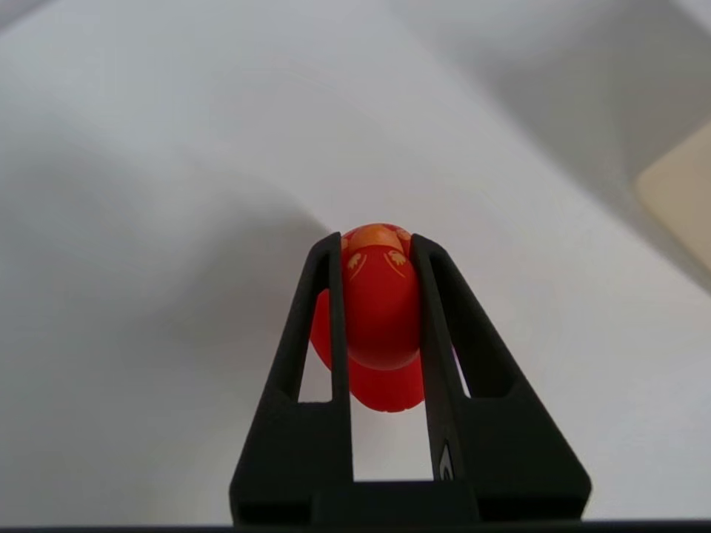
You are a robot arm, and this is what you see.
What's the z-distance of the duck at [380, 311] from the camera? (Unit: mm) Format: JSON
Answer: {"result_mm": 114}
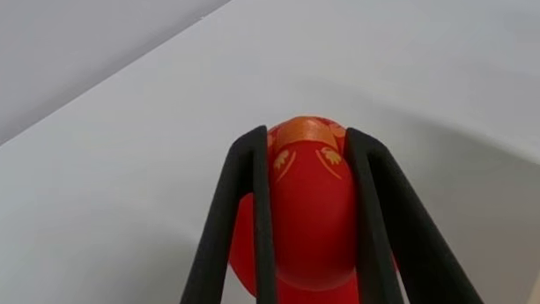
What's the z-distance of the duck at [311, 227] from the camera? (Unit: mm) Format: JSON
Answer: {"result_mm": 114}
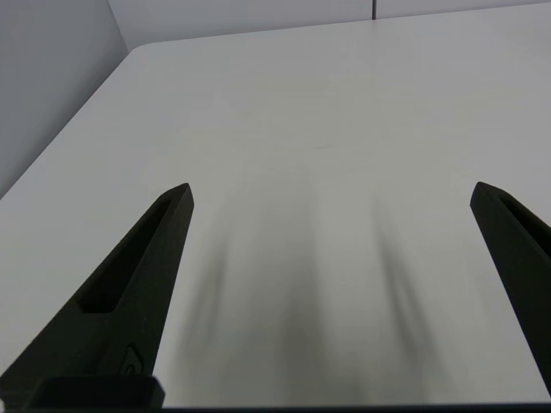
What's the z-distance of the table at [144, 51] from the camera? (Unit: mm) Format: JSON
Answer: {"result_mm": 584}
